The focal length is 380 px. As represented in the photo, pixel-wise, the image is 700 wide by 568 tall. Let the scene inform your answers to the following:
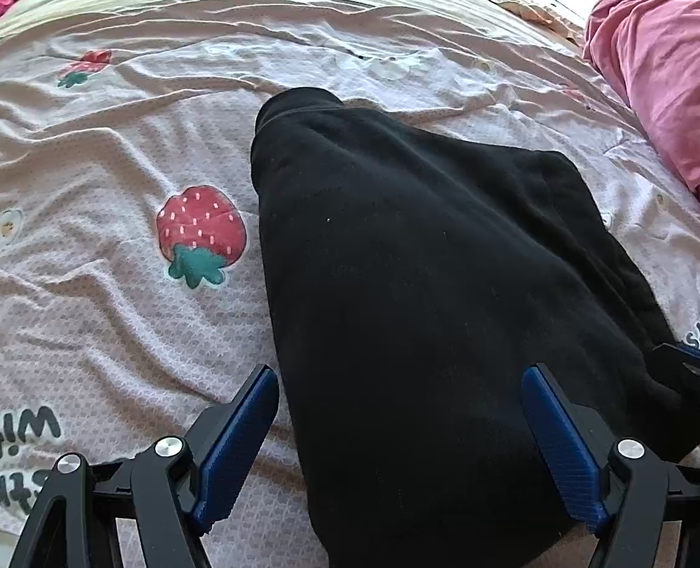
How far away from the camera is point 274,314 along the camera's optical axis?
0.140 m

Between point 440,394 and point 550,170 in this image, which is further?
point 550,170

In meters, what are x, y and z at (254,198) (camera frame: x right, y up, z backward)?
(-0.059, 0.052, -0.225)

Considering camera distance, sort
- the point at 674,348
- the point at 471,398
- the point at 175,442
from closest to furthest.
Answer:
the point at 175,442
the point at 471,398
the point at 674,348

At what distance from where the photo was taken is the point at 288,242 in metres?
0.145

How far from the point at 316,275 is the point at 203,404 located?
79mm

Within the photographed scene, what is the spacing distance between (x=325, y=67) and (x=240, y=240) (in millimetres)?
213

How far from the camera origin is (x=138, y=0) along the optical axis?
36.7 centimetres

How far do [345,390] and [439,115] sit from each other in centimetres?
27.0

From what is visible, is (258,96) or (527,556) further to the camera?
(258,96)

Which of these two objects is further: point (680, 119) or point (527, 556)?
point (680, 119)

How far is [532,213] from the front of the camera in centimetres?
18.3

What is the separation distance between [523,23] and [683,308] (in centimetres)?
69.5

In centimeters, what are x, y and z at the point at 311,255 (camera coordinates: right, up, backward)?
(-1.4, 1.0, -13.7)

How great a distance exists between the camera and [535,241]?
17.0 centimetres

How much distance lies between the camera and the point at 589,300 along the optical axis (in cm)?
14.9

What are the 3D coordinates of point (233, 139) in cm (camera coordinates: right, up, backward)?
(-8.4, 10.0, -24.7)

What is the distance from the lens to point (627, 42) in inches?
16.39

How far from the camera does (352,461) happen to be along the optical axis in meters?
0.101

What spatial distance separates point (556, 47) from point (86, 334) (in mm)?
776

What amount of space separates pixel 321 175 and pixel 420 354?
3.54 inches

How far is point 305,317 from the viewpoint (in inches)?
5.00

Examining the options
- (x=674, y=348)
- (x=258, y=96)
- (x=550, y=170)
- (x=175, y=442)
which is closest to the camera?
(x=175, y=442)
